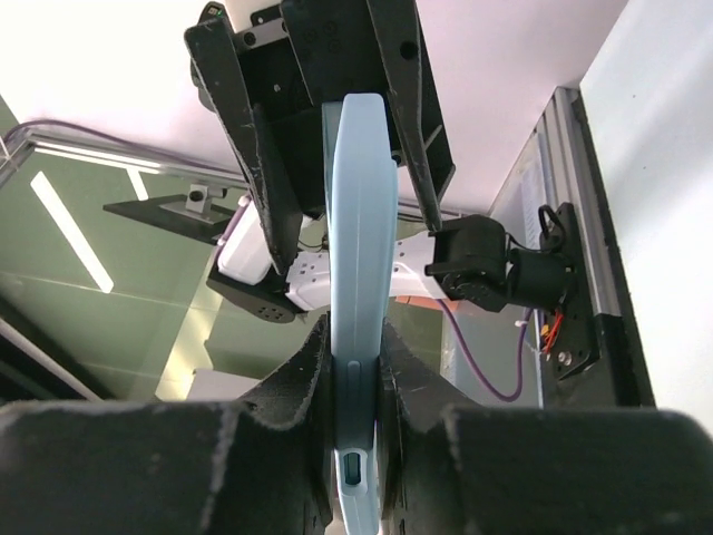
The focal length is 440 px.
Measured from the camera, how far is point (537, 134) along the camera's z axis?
651mm

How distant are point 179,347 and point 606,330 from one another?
6.847 feet

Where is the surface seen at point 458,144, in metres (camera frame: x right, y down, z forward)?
(0.161, -0.209, 0.722)

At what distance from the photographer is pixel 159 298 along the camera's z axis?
5.909 ft

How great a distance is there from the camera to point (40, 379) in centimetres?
231.6

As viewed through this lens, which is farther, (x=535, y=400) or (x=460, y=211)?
(x=460, y=211)

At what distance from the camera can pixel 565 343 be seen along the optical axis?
443mm

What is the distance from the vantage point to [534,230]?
0.599 m

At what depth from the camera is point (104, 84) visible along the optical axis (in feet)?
2.362

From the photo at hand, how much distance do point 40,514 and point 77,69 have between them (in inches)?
34.58

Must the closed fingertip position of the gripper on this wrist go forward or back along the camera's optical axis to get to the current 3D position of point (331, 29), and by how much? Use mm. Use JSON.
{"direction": "forward", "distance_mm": 55}

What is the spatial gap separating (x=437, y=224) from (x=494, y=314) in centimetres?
57.4

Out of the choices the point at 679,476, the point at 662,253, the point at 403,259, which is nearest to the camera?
the point at 679,476

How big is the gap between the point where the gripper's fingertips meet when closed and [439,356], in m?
0.922

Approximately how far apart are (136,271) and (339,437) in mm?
1780

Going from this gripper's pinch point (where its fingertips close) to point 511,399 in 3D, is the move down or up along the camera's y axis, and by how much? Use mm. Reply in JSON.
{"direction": "down", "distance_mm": 147}

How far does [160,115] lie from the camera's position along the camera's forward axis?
759 mm

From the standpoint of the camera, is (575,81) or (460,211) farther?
(460,211)

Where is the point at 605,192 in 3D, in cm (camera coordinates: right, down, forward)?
(25.5, -8.2, 45.1)

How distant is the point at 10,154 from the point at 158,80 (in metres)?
0.361

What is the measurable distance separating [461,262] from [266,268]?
21.7cm

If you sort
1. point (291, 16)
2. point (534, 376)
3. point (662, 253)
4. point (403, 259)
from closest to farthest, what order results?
point (291, 16)
point (662, 253)
point (403, 259)
point (534, 376)

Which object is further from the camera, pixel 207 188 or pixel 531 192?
pixel 207 188

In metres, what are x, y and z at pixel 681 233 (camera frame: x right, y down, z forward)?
(0.243, -0.028, 0.328)

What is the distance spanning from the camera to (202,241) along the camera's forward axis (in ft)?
2.447

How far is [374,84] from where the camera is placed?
21.3 cm

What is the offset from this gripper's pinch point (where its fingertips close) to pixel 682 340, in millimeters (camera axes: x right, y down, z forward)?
(230, 33, 157)
